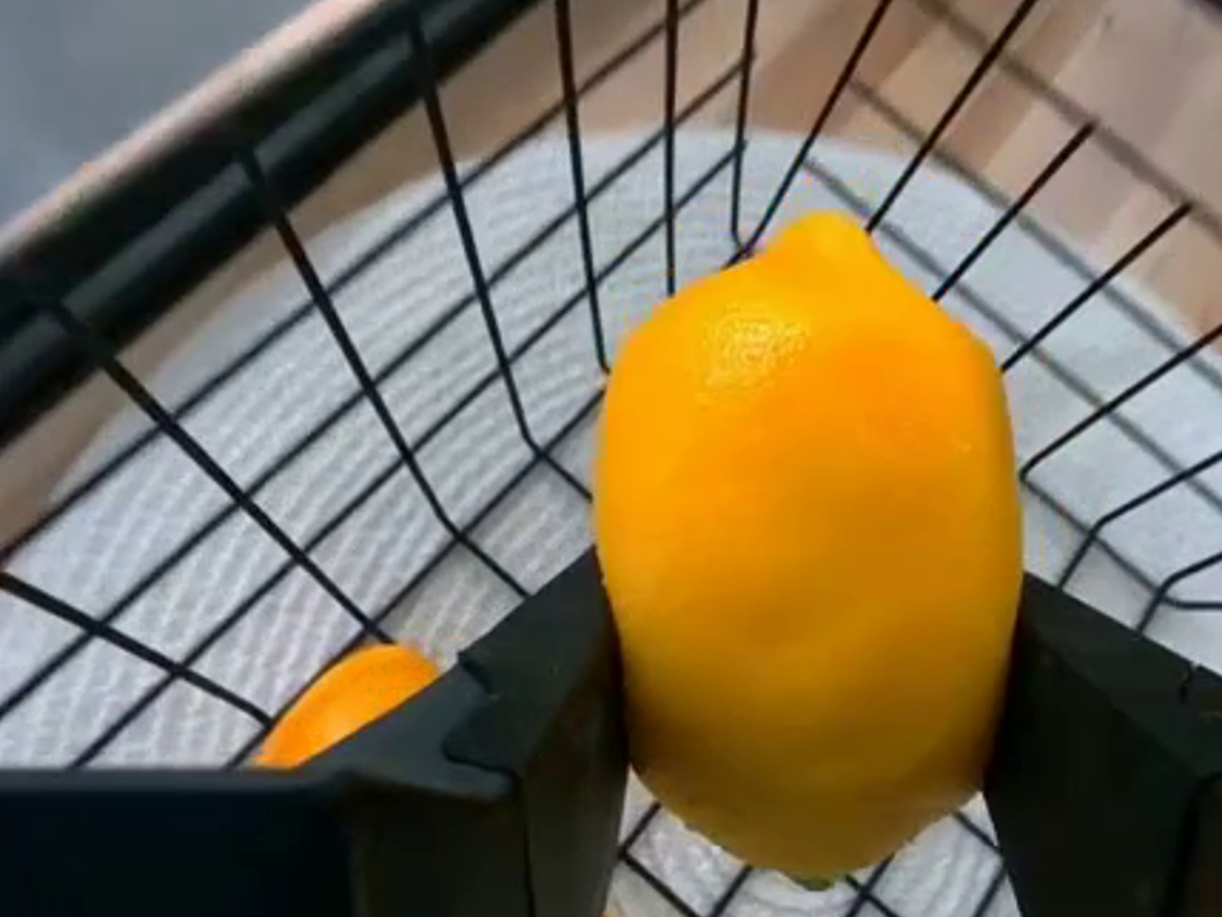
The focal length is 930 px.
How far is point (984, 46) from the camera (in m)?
0.321
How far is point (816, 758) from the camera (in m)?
0.085
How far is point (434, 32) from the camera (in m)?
0.262
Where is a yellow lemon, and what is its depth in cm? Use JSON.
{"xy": [804, 582], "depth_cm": 8.2}
